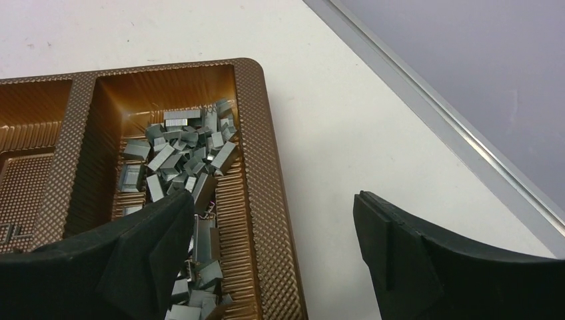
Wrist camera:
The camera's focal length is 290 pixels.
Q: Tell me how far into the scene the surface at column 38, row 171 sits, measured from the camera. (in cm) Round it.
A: The depth is 21cm.
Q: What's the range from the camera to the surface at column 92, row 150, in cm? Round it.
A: The depth is 18cm.
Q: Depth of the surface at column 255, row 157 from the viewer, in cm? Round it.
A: Maybe 17cm.
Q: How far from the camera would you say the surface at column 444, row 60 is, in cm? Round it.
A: 28cm from the camera.
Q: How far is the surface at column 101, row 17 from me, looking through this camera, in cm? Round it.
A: I'd say 31cm.
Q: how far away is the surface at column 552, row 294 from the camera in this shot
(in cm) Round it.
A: I'd say 5cm.
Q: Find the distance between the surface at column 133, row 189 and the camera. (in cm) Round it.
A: Estimated at 20cm.
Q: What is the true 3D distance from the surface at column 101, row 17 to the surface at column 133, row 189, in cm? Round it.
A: Approximately 23cm.
